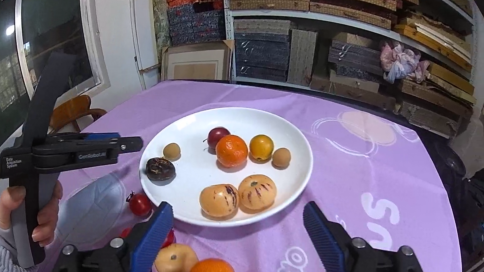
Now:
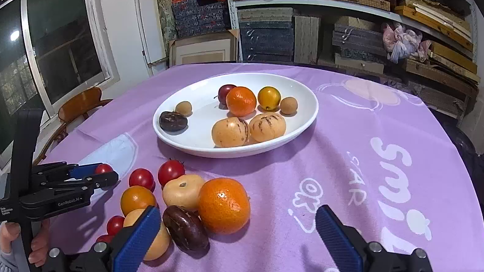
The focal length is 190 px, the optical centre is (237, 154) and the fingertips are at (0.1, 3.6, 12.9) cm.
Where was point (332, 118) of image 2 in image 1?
[326, 171]
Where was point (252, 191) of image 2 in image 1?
[239, 259]
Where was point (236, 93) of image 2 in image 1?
[227, 144]
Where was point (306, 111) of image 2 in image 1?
[299, 168]
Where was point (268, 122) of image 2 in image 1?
[258, 193]
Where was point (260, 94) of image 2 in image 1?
[252, 142]
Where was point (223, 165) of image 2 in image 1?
[211, 229]
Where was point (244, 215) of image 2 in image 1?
out of view
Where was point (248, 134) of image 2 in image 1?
[236, 204]
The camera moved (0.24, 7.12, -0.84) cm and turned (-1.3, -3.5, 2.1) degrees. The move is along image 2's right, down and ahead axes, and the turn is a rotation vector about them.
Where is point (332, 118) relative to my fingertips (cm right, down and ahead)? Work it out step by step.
Match in image 1: (326, 171)
Lens distortion: too large to triangulate
Depth ≈ 26.6 cm
Right of the camera ≈ 14.9 cm
Down from the camera ≈ -5.6 cm
From the fingertips = (right, down, depth) − fingertips = (14.9, -5.6, 26.6) − (0.1, 3.6, 12.9) = (14.8, -9.2, 13.7) cm
If I closed now, would that point be between the fingertips? no
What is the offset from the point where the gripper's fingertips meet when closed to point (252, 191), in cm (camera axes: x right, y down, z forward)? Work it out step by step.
Match in image 1: (239, 259)
Lens distortion: too large to triangulate
Depth ≈ 19.2 cm
Right of the camera = (x − centre x) × depth ÷ focal length = (252 − 237) × 19.2 ÷ 190 = 1.5 cm
Down from the camera = (y − centre y) × depth ÷ focal length = (191 − 154) × 19.2 ÷ 190 = 3.7 cm
From the fingertips = (right, down, depth) − fingertips = (1.5, 3.7, 19.2) − (0.1, 3.6, 12.9) = (1.4, 0.1, 6.3) cm
If I closed now, would that point be between the fingertips? no
